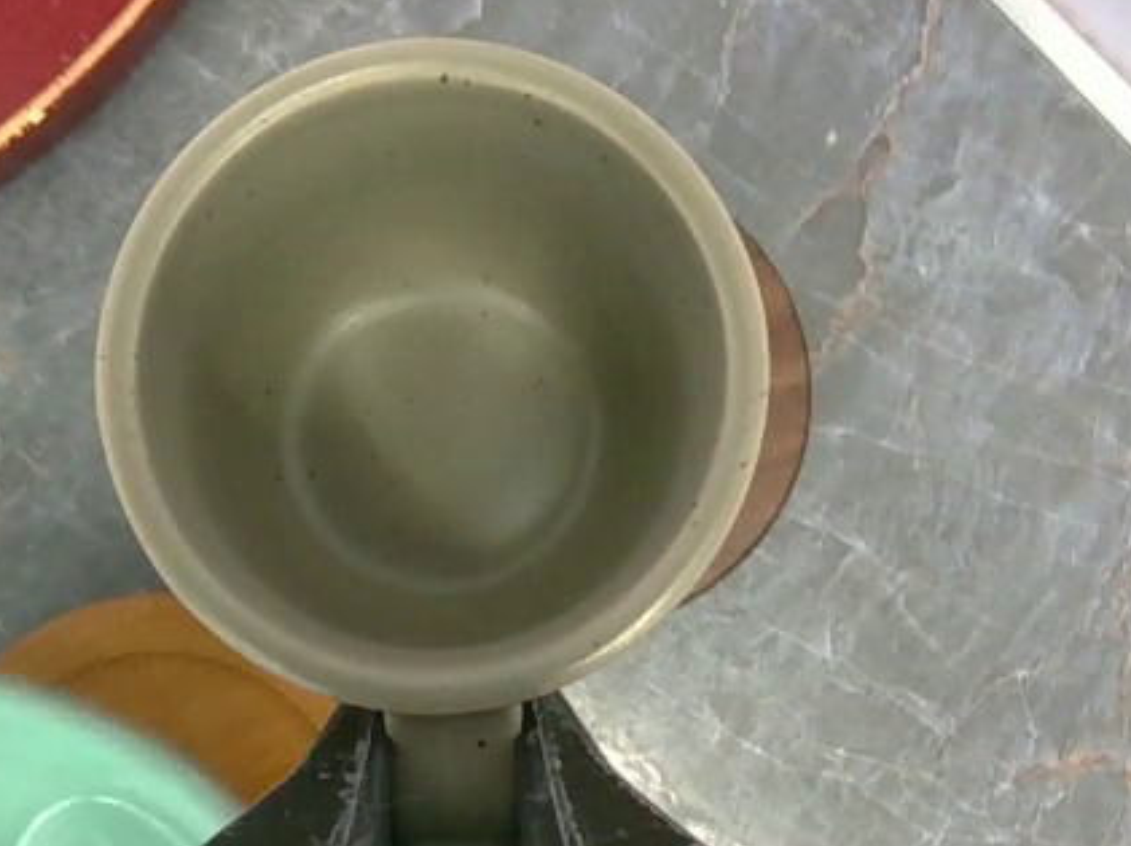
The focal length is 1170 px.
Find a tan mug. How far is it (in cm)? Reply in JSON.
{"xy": [433, 353], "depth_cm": 16.1}
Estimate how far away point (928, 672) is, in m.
0.221
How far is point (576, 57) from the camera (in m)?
0.227
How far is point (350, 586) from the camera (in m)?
0.149
